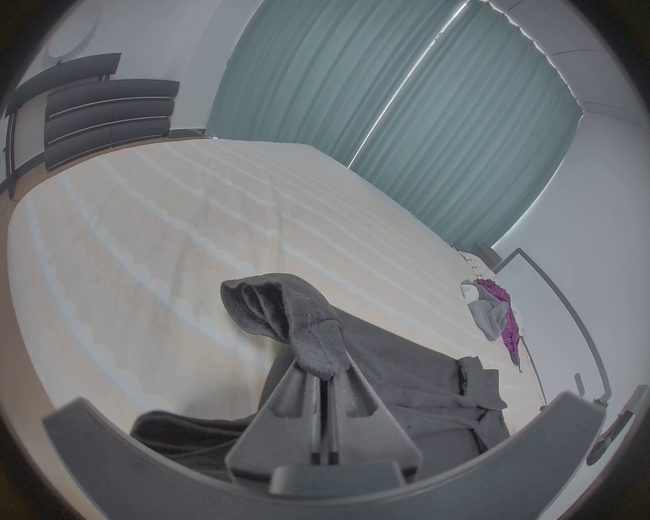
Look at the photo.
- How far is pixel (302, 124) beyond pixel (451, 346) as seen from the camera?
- approximately 3.4ft
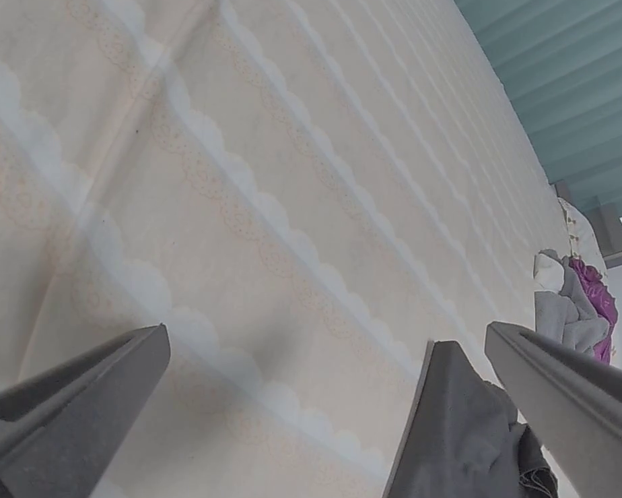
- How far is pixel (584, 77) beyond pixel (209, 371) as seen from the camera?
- approximately 3.3ft
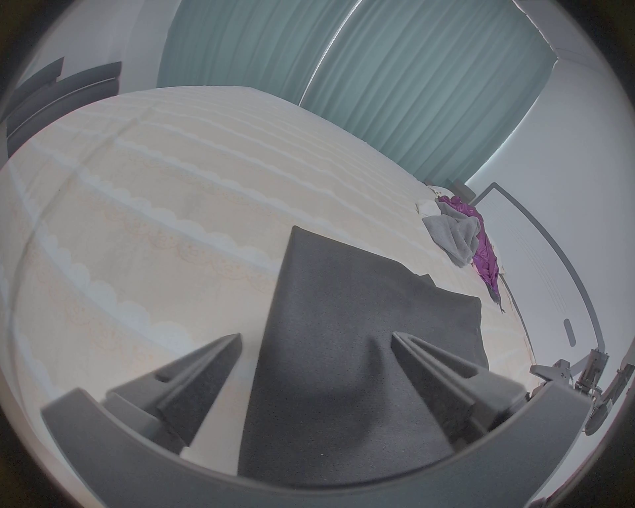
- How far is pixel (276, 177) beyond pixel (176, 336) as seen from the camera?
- approximately 0.5ft
